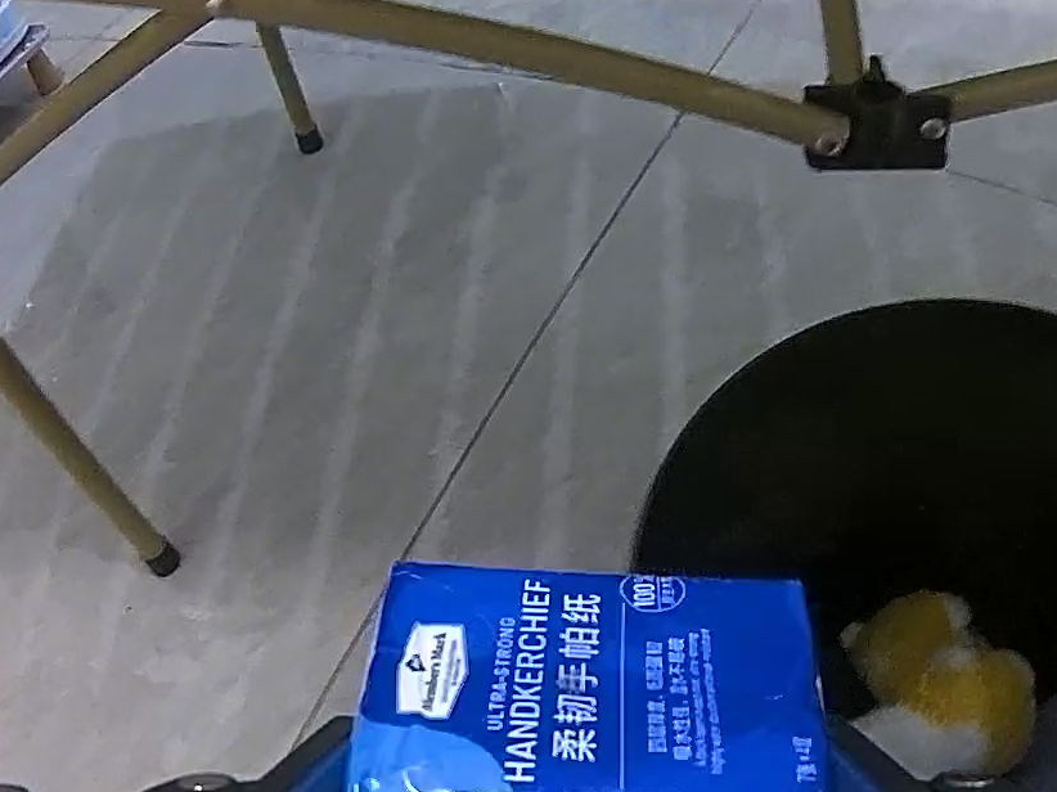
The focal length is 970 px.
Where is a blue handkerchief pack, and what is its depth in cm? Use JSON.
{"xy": [590, 729], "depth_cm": 13.5}
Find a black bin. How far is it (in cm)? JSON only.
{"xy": [1047, 440], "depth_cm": 33.2}
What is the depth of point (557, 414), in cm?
63.4
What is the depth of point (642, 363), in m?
0.647
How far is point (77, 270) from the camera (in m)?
0.780
